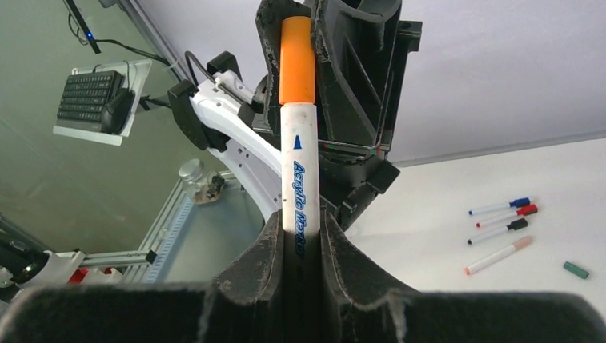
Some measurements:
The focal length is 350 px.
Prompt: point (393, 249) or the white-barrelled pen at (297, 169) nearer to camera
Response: white-barrelled pen at (297, 169)

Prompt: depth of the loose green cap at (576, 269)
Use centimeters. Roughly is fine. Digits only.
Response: 51

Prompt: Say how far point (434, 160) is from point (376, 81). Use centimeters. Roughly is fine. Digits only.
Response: 69

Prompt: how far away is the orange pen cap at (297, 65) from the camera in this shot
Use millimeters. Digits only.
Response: 122

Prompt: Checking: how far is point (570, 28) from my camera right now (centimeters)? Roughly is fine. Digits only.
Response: 60

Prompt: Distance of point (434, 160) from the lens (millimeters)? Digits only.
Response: 808

